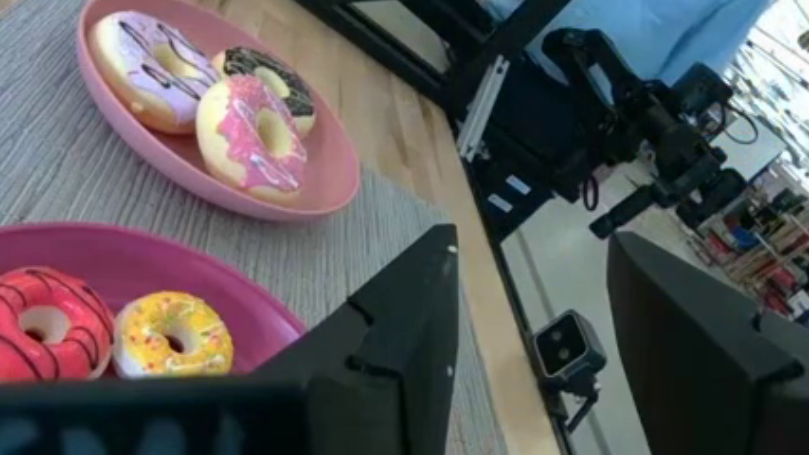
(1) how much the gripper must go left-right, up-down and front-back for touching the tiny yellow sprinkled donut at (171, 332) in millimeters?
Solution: left by 141 mm, then down by 102 mm, then forward by 114 mm
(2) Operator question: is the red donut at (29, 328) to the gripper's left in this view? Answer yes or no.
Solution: yes
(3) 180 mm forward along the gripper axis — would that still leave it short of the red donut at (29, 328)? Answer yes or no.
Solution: no
